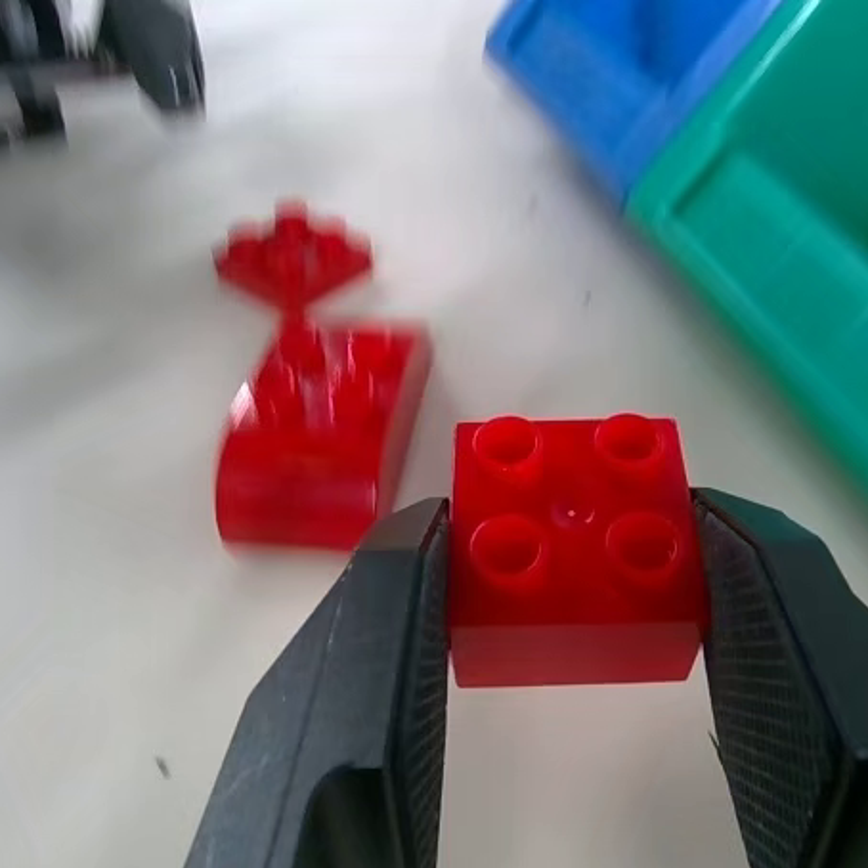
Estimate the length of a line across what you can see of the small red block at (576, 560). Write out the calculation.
Real span ≈ 3.5 cm
Edges: (573, 419), (580, 683)
Span in pixels = √((580 - 573)² + (683 - 419)²) = 264 px
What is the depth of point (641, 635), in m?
0.089
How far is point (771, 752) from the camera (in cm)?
6.7
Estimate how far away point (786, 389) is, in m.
0.153
